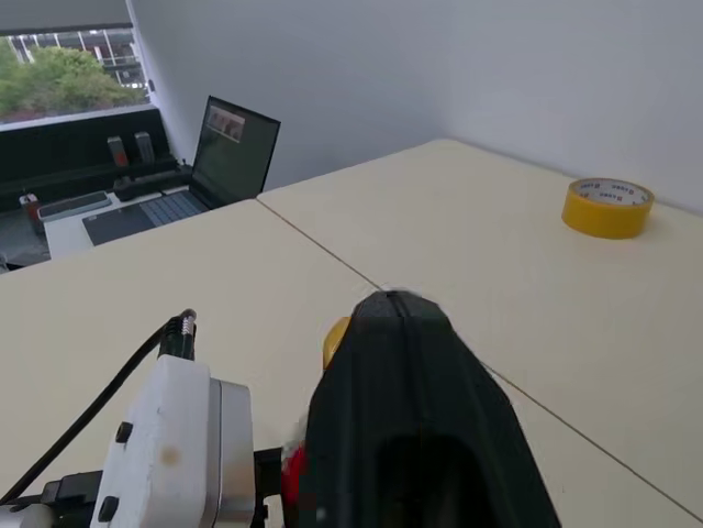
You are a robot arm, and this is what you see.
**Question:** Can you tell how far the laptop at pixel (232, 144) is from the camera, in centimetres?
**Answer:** Roughly 95.6 cm from the viewpoint.

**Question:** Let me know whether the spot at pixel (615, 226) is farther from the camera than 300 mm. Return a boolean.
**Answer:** True

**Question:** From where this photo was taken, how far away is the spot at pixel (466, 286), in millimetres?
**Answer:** Around 431 mm.

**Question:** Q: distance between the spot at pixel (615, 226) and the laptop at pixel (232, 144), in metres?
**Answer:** Roughly 0.763 m in a straight line.

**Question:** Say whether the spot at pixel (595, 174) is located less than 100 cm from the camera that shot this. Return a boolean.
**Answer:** True

